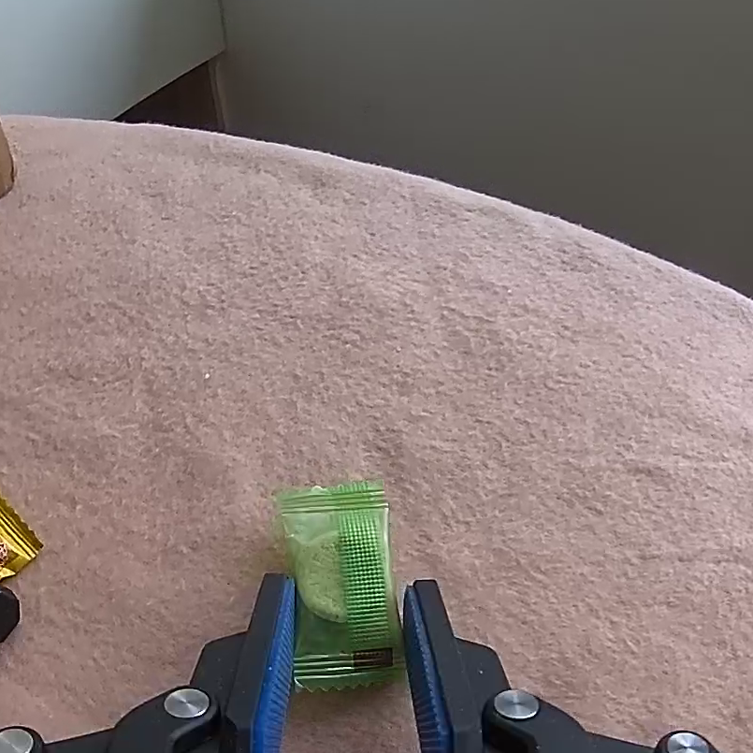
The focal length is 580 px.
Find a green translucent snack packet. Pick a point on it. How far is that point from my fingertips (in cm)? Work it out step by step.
Where the fingertips would meet: at (346, 605), depth ≈ 12.9 cm
Green translucent snack packet: at (340, 578), depth ≈ 12.4 cm
Ahead = object depth - fingertip depth = 12.4 - 12.9 = -0.5 cm
Right of the fingertips ≈ -0.1 cm
Down from the fingertips ≈ -0.8 cm
Distance = √(ahead² + right² + down²) = √((-0.5)² + (-0.1)² + (-0.8)²) = 0.9 cm
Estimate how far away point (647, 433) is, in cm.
15.3
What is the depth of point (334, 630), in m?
0.121
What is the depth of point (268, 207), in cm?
21.2
